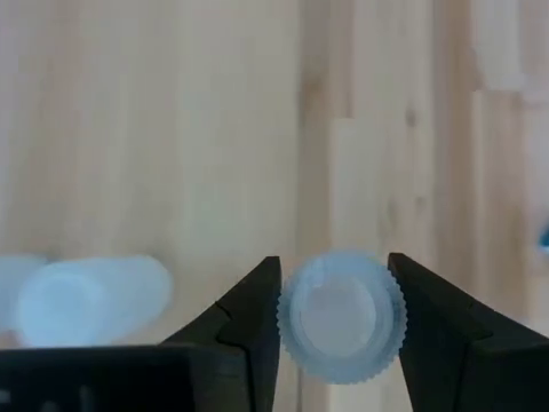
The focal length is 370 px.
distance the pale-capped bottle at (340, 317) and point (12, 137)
About 36.9 centimeters apart.
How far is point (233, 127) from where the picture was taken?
Looks like 33.3 centimeters.
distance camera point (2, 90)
34.7 centimeters from the camera.
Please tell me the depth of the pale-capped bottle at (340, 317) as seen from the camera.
Depth: 8.3 centimeters.
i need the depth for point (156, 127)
Approximately 33.7 centimeters.
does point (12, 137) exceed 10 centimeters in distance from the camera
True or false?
true
